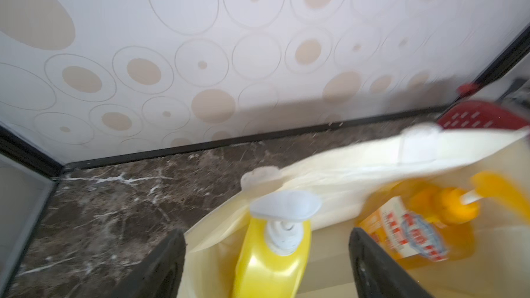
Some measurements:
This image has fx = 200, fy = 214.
Were this image turned on its side clockwise, would the yellow dish soap bottle @ (275, 249) be shown above or below the big yellow bottle @ (416, 217)?

above

With x increasing rightward in the image, would sorting the list [the yellow dish soap bottle @ (275, 249), the yellow cap @ (455, 212)] by descending x leave it unchanged?

no

If the robot finishes with the white pump @ (287, 207) and moves on to the big yellow bottle @ (416, 217), is its sideways motion in the image to the left or right?

right

If an object at the centre and the yellow cap @ (455, 212) were listed from left to right, would the yellow cap @ (455, 212) be listed before or after the centre object?

after

